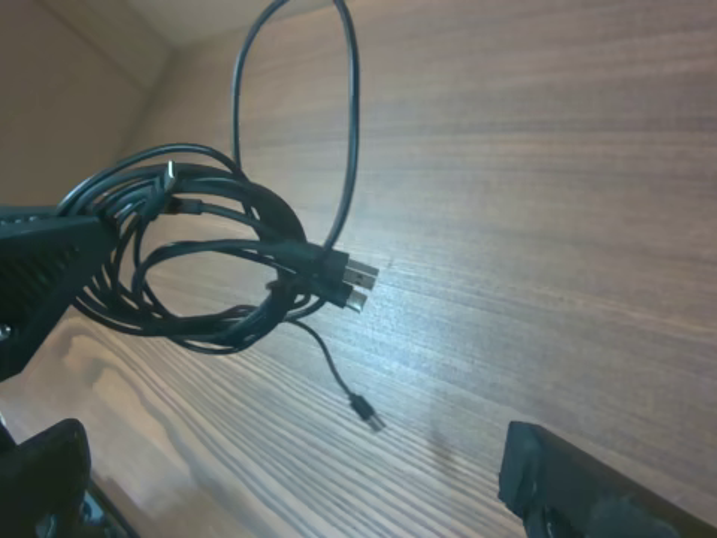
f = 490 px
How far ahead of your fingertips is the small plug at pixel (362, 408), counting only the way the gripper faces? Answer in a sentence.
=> I'd say 0.257m.
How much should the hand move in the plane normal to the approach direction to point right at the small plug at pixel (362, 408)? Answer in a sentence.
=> Shift 0.049m to the right and 0.211m down.
